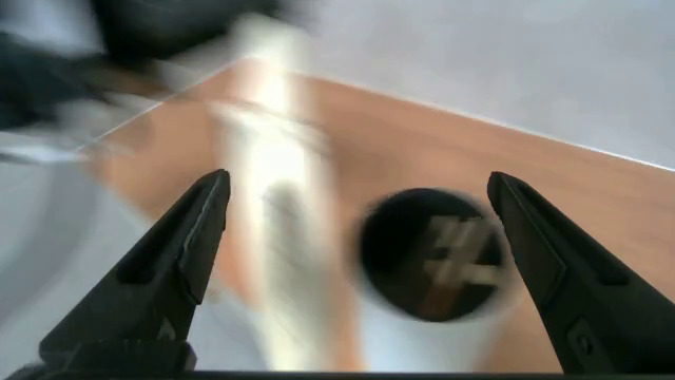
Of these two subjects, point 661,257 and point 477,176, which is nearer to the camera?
point 661,257

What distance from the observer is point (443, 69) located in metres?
0.75

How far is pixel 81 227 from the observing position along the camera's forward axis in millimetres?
922

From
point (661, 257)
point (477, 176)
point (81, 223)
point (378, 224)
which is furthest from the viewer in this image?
point (81, 223)

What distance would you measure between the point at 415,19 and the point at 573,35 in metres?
0.29

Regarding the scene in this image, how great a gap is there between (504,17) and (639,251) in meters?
0.45

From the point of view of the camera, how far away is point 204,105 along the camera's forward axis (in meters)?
1.05

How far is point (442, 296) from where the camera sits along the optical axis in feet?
0.94

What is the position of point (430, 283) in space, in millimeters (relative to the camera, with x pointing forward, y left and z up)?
(297, -82, -81)

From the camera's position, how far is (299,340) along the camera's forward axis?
0.48 meters

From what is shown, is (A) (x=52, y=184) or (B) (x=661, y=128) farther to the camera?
(A) (x=52, y=184)

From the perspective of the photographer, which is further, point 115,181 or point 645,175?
point 115,181

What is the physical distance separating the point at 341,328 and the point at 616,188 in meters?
0.54

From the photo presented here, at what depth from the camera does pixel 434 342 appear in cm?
29.2

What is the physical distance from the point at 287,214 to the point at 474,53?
0.49 metres

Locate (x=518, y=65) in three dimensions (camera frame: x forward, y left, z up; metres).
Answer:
(0.655, -0.351, 0.238)

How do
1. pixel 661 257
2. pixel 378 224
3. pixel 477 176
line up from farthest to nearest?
pixel 477 176 → pixel 661 257 → pixel 378 224

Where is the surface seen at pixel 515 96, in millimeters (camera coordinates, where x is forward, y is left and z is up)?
(697, -366, 191)

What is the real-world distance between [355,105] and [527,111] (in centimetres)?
41.0

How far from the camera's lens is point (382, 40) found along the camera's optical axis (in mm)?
797

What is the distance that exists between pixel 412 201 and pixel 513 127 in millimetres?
499

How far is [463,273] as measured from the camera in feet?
0.98

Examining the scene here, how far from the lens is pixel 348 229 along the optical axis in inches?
24.09
